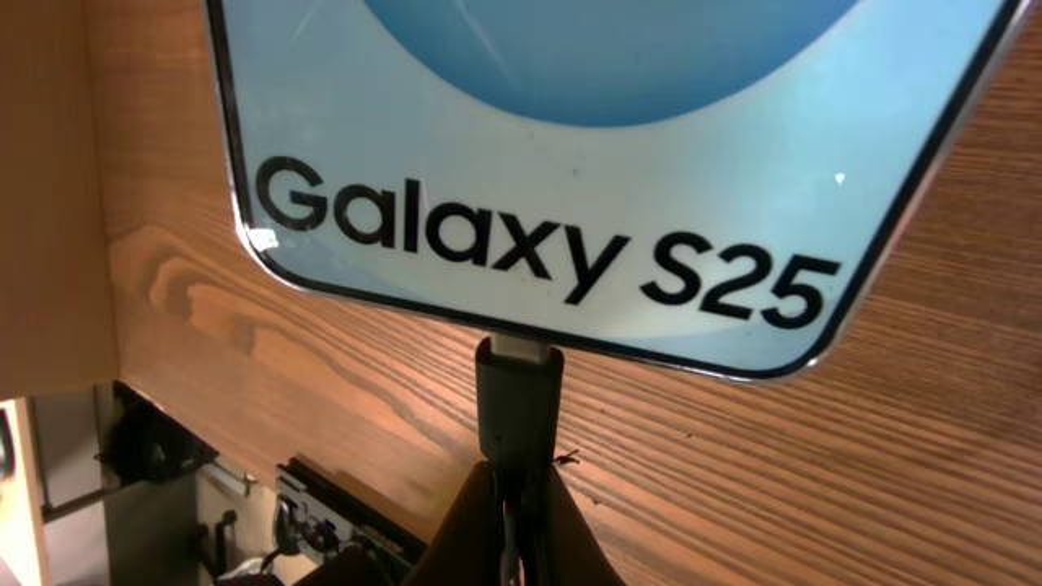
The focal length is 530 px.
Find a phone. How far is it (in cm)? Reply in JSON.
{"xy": [603, 176], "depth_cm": 5.3}
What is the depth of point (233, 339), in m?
0.534
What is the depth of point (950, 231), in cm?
21.2
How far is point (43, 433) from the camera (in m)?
1.855
